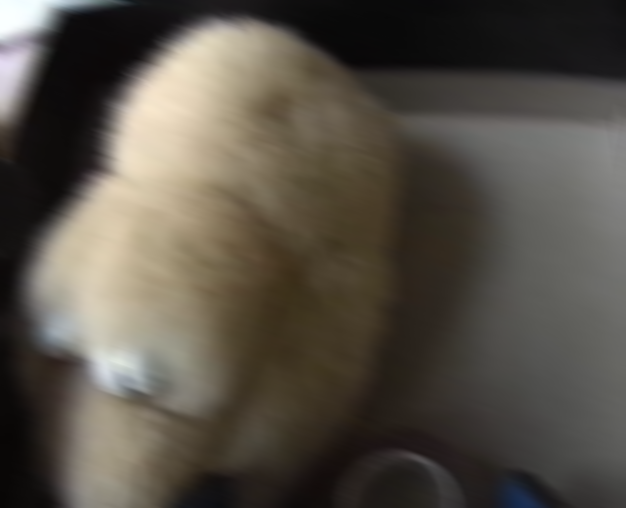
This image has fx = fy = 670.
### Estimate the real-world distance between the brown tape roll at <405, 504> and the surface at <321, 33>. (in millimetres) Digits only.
144

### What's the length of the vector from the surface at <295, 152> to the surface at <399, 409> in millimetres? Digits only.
83

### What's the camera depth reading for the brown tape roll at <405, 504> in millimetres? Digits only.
167

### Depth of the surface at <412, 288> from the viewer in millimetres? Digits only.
215

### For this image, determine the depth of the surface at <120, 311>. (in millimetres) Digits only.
149

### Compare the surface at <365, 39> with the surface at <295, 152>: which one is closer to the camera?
surface at <295, 152>

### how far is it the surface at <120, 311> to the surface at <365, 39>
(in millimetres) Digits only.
119

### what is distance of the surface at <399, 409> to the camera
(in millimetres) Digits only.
198

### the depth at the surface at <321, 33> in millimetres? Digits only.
208

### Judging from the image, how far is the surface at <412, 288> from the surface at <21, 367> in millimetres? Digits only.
123

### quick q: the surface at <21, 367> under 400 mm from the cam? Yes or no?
yes

